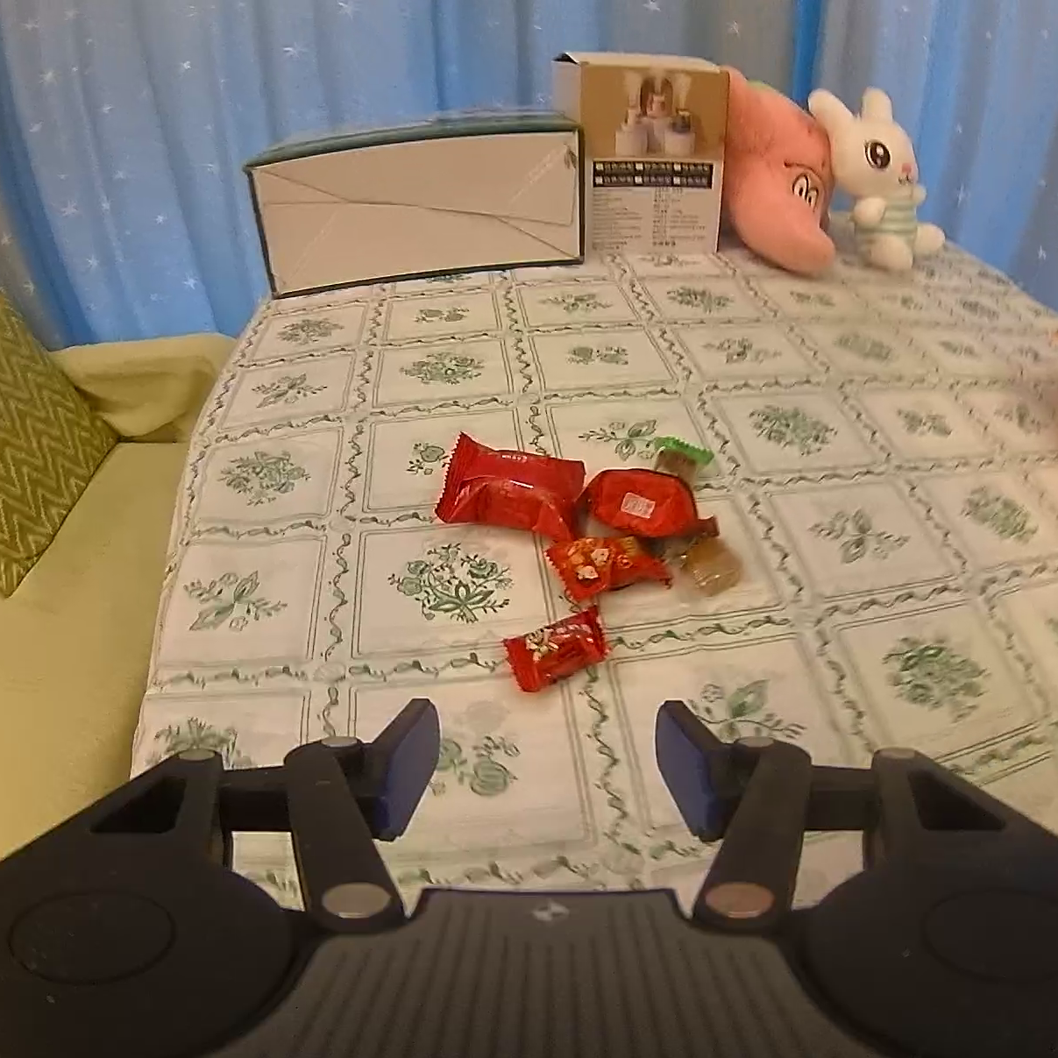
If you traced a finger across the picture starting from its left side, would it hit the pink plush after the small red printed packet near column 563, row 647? Yes.
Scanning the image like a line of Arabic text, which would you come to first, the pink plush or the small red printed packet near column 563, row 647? The pink plush.
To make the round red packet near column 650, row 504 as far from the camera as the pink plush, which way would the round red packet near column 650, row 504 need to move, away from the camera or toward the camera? Away from the camera.
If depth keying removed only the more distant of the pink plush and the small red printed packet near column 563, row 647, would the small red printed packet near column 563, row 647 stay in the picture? Yes.
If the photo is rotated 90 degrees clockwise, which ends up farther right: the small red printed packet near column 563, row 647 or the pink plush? The pink plush.
